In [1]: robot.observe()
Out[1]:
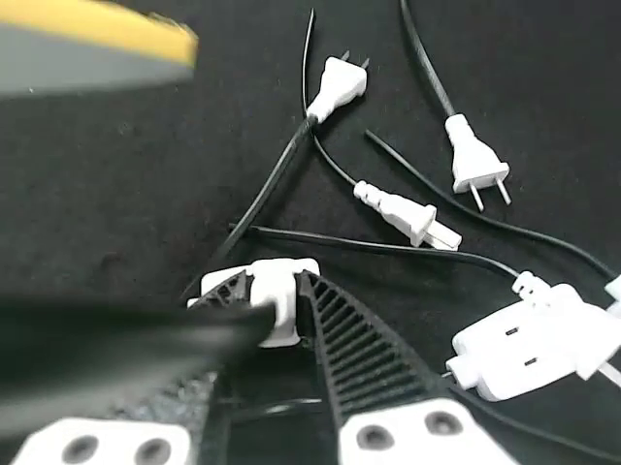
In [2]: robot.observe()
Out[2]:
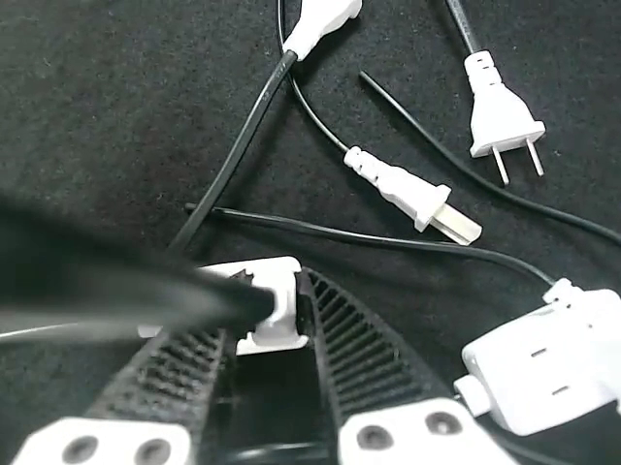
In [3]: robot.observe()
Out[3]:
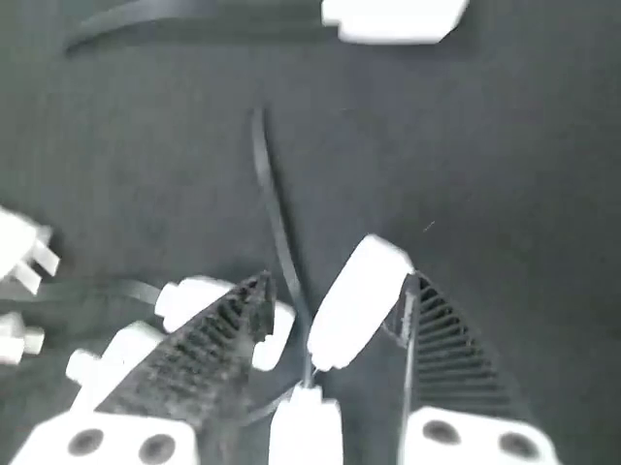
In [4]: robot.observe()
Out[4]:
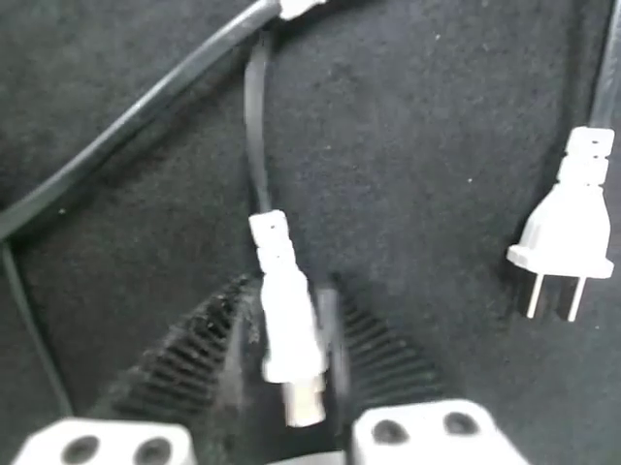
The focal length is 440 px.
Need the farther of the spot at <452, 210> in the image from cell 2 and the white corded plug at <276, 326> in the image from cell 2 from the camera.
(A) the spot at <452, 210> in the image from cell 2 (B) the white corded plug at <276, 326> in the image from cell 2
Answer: (A)
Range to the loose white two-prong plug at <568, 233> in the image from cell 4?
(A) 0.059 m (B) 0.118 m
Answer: (B)
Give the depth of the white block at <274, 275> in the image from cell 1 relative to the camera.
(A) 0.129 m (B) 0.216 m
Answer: (A)
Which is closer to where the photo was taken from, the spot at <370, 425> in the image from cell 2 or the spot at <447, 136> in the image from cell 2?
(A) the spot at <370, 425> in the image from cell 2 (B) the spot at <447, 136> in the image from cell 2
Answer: (A)
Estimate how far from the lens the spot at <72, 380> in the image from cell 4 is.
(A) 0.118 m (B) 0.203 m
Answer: (A)
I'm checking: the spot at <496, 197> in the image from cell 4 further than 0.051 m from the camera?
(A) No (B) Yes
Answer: (B)
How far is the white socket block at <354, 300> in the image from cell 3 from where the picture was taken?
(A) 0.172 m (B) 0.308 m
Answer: (A)
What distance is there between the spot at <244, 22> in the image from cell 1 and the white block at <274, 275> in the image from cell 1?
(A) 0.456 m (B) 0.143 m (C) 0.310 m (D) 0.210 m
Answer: (D)
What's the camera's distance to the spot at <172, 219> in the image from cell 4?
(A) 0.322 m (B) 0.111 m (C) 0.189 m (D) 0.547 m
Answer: (B)
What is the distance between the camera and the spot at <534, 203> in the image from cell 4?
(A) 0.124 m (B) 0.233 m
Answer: (A)
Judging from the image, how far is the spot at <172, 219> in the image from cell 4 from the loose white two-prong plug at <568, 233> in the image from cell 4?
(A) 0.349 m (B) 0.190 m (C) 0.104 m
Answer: (C)
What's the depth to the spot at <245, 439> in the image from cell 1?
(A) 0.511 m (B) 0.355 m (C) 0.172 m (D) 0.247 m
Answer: (C)
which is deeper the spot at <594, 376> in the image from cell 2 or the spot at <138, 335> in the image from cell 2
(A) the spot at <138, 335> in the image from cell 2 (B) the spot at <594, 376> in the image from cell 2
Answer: (A)
